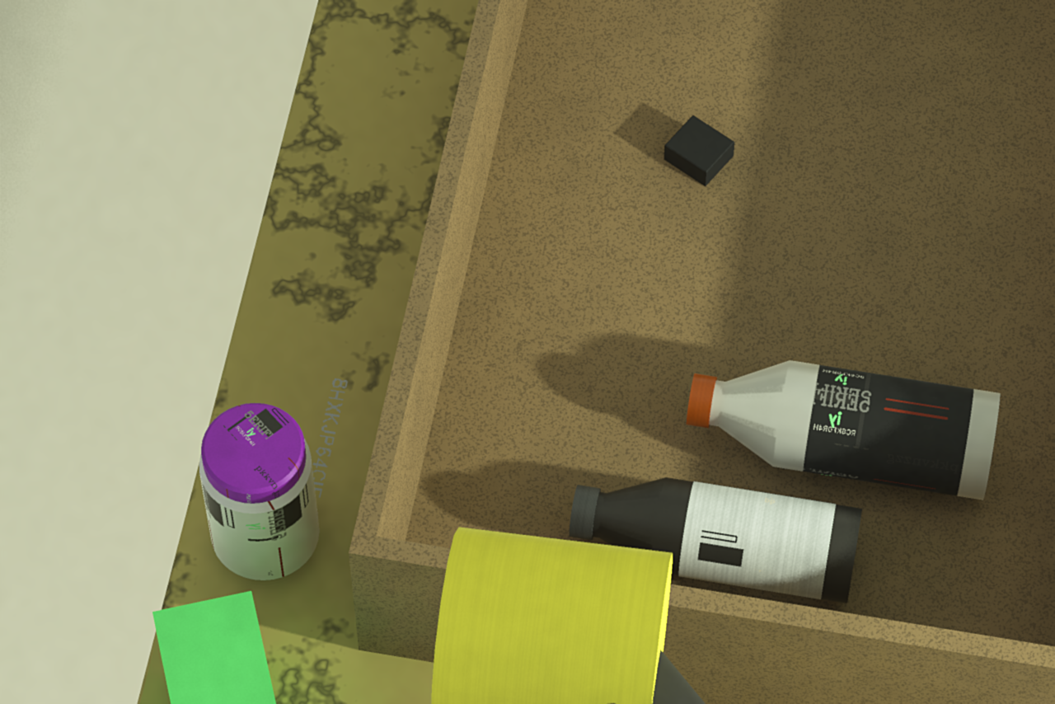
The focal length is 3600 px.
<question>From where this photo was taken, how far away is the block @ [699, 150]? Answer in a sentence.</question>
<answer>The distance from the camera to the block @ [699, 150] is 7.1 ft.</answer>
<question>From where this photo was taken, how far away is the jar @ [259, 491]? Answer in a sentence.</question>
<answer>The distance from the camera to the jar @ [259, 491] is 6.4 ft.</answer>
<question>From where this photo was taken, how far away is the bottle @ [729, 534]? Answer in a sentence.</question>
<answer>The distance from the camera to the bottle @ [729, 534] is 6.6 ft.</answer>
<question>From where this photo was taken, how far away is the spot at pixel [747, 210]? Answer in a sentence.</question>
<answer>The distance from the camera to the spot at pixel [747, 210] is 7.1 ft.</answer>
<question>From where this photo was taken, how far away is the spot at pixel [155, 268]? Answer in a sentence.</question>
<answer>The distance from the camera to the spot at pixel [155, 268] is 9.7 ft.</answer>
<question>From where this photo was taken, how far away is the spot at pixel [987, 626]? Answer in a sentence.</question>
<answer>The distance from the camera to the spot at pixel [987, 626] is 6.7 ft.</answer>
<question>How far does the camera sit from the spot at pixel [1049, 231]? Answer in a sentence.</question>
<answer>The picture puts the spot at pixel [1049, 231] at a depth of 7.1 ft.</answer>
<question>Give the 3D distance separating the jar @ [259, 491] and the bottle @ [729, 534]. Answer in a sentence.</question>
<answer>The jar @ [259, 491] and the bottle @ [729, 534] are 0.9 ft apart.</answer>
